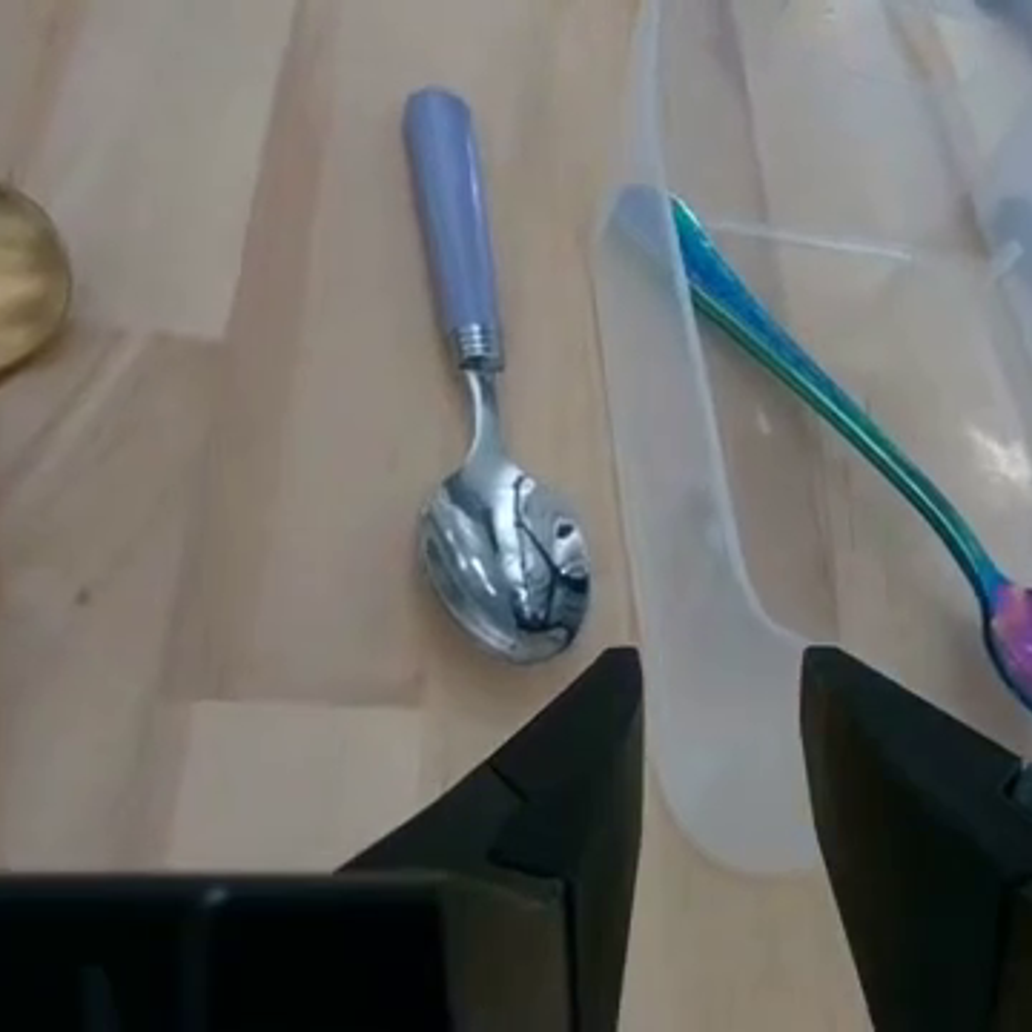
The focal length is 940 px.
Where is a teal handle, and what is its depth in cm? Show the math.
Position in the image: (726, 302)
Edge pixels: (677, 240), (994, 595)
Size in the image = sqrt((994 - 677)**2 + (595 - 240)**2) = 476 px
Physical size ~ 12.3 cm
Distance from the camera = focal length * physical size / size in the image = 940 * 12.3 / 476 = 24.3 cm
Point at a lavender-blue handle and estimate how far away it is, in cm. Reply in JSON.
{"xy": [440, 127], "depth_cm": 24.5}
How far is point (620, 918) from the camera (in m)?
0.081
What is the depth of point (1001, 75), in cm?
36.6
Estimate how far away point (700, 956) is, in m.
0.173
